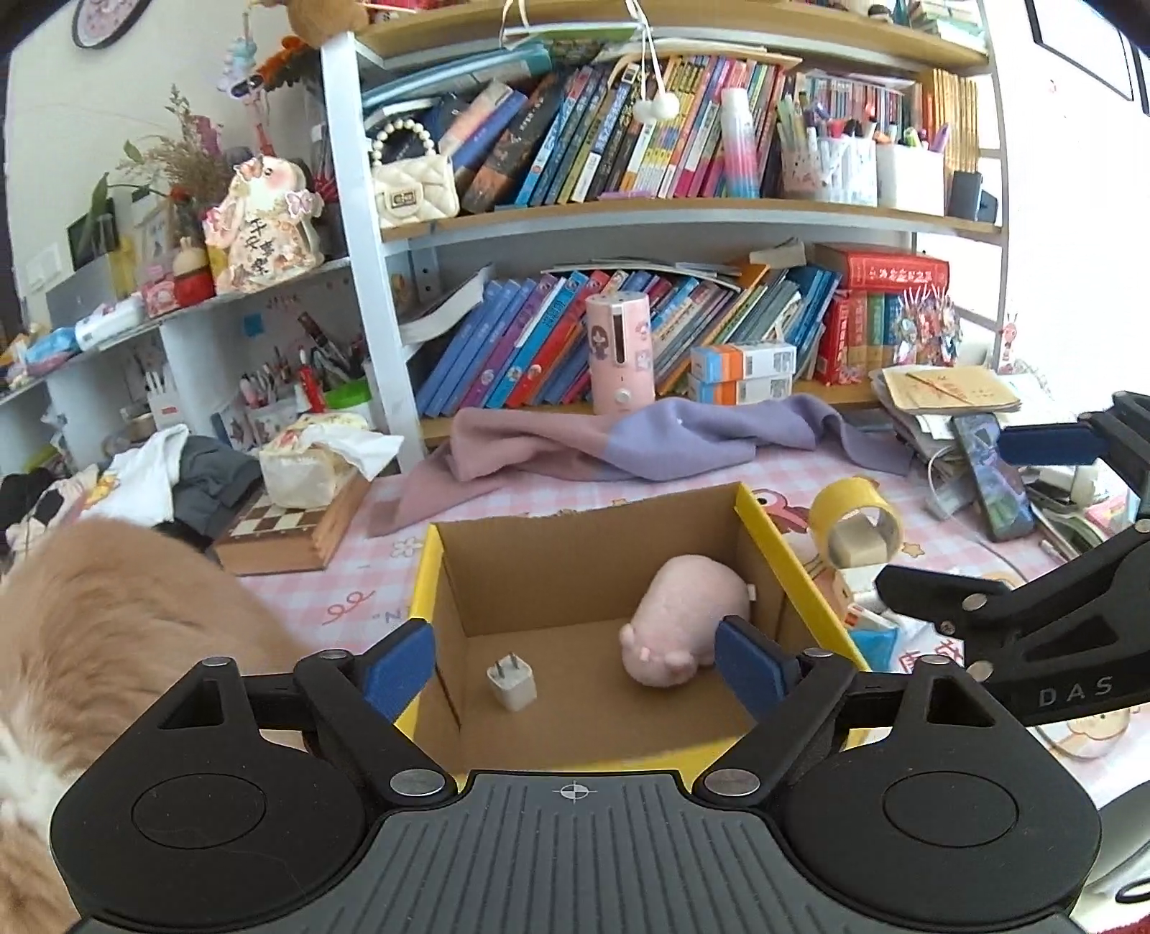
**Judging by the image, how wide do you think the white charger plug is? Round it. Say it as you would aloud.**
three centimetres

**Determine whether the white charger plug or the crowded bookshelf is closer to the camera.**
the white charger plug

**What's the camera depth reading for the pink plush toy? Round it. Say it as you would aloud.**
thirty-five centimetres

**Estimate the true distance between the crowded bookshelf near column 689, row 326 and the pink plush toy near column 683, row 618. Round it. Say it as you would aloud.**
fifty-one centimetres

